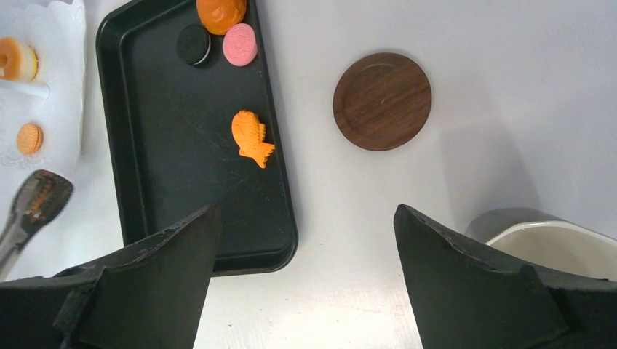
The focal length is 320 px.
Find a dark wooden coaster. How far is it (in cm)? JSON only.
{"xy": [382, 100], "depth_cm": 28.5}
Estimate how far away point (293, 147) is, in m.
0.33
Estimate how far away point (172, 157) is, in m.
0.39
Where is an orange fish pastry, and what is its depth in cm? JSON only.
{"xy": [250, 139], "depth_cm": 32.8}
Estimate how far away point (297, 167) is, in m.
0.32
